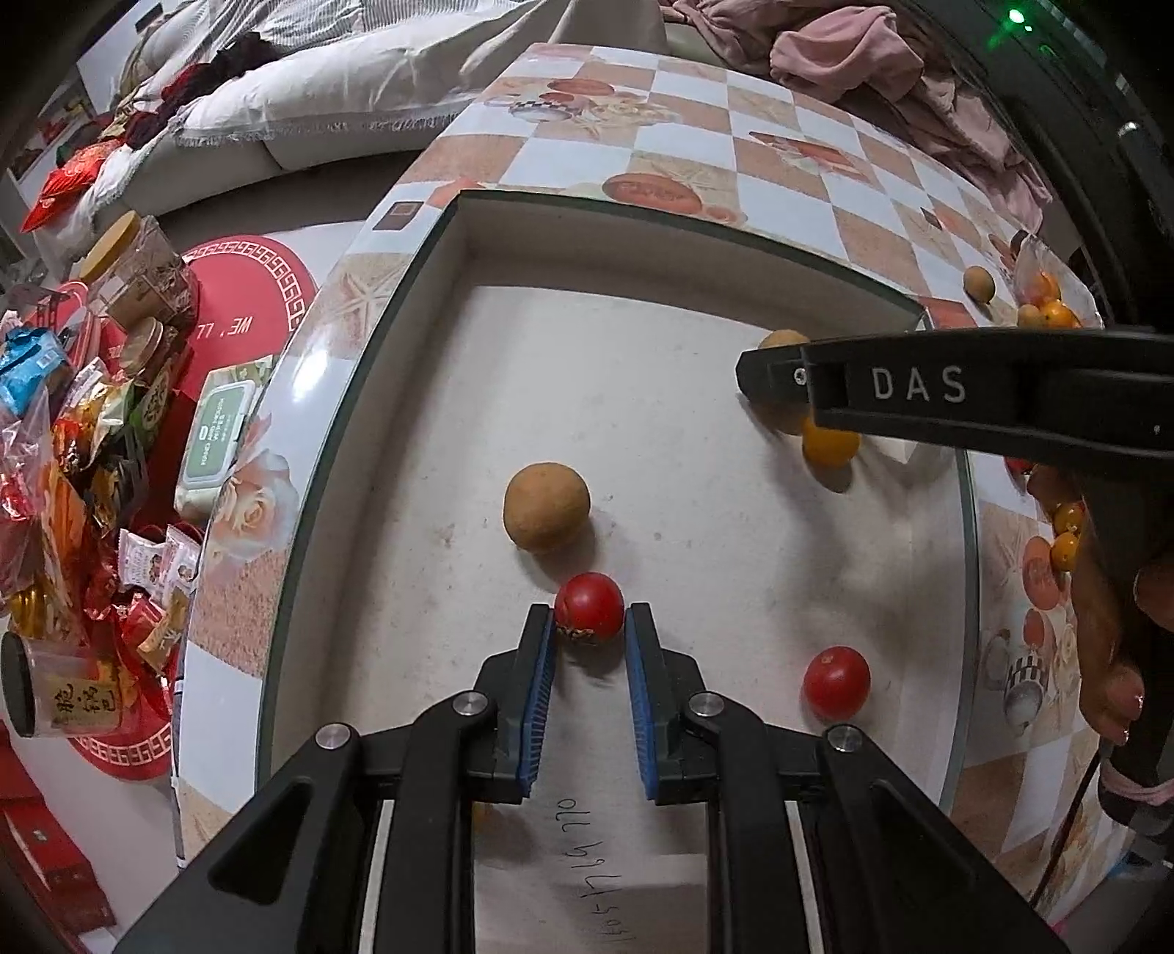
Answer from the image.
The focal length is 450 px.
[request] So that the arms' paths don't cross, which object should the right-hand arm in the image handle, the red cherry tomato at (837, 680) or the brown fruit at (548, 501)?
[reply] the red cherry tomato
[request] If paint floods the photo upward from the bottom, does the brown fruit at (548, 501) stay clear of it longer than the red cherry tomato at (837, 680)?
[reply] yes
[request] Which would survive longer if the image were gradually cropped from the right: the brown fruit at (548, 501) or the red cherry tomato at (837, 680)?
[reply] the brown fruit
